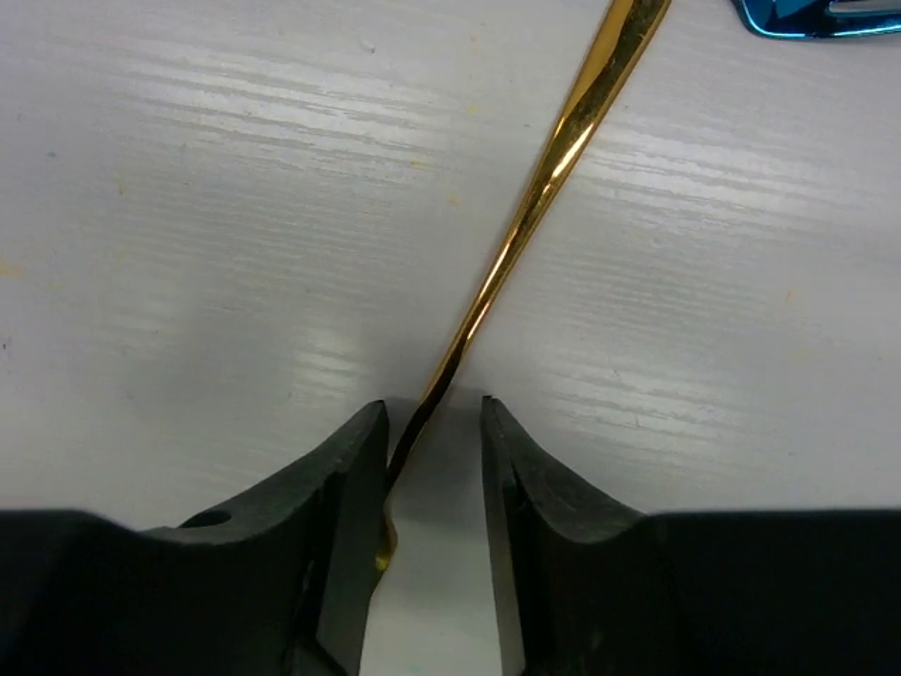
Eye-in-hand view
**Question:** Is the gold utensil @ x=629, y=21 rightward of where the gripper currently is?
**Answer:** Yes.

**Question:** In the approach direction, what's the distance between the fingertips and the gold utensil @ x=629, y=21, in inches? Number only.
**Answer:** 2.1

